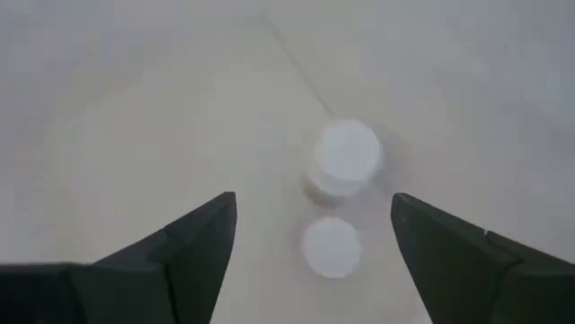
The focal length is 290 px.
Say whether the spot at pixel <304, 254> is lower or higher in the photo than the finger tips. lower
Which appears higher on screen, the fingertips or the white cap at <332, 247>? the fingertips
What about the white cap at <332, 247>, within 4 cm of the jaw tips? no
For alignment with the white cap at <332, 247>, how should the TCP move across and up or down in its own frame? 1.9 cm to the right / 6.5 cm down
